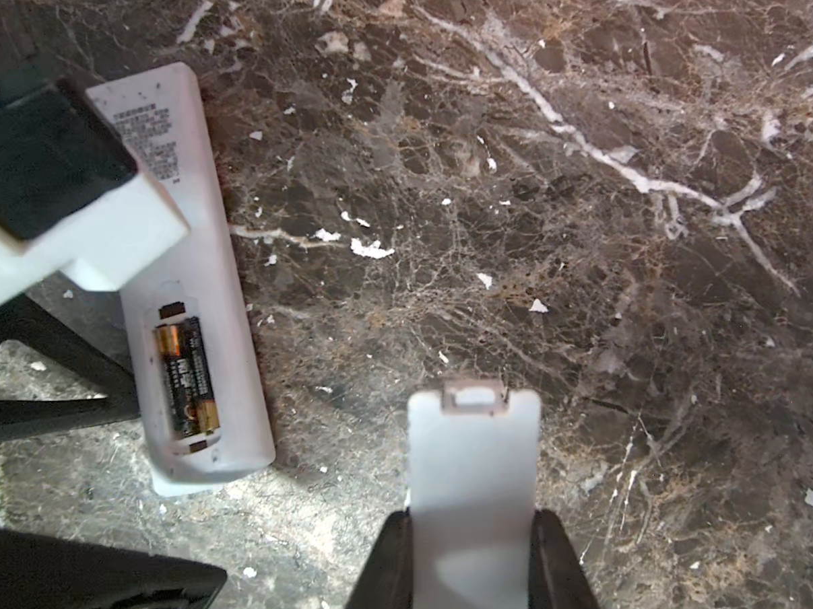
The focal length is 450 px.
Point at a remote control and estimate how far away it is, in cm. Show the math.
Location: (207, 258)
Edge pixels: (140, 73), (217, 484)
Span in the image = sqrt((217 - 140)**2 + (484 - 73)**2) = 418 px
Real span ~ 18.0 cm
Distance from the camera = focal length * real span / span in the image = 450 * 18.0 / 418 = 19.4 cm
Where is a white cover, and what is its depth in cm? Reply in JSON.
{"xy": [473, 473], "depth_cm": 8.7}
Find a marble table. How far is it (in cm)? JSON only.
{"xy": [665, 210], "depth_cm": 22.4}
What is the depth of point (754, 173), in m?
0.23
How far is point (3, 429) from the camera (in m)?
0.18
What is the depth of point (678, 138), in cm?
22.8
